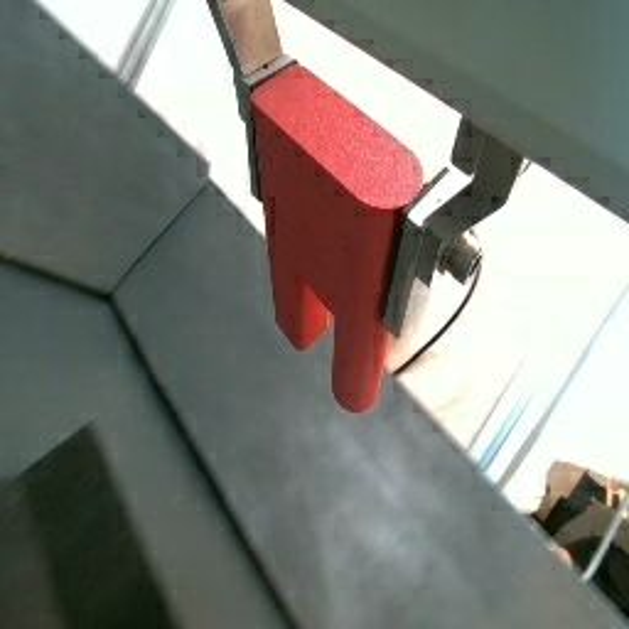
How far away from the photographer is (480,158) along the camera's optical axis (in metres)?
0.122

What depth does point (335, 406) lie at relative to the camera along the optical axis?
0.383 metres

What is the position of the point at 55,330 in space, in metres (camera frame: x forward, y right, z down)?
(0.338, -0.223, 0.009)

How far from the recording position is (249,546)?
1.005 ft

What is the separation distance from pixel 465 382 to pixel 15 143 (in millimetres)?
516

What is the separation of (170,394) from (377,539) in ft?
0.701

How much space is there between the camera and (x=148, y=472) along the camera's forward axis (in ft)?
0.970

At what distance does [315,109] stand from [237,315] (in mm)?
288

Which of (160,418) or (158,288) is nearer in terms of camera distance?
(160,418)

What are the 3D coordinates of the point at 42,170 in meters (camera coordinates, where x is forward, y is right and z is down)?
(0.379, -0.263, -0.109)

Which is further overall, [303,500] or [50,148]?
[50,148]

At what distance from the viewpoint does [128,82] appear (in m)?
0.868

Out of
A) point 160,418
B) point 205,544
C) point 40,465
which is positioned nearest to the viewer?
point 40,465

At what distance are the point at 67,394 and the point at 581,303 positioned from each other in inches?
20.09

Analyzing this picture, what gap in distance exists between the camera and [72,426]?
0.273 m

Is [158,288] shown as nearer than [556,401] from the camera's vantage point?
No

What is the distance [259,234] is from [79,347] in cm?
25.1

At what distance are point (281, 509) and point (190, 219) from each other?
33.3cm

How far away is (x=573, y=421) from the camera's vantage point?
391 mm

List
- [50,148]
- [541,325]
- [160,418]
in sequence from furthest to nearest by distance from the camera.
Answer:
[541,325] > [50,148] > [160,418]

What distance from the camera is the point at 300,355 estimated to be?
0.416 m

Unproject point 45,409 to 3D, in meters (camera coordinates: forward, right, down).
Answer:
(0.267, -0.183, 0.048)

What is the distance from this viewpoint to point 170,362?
0.393m
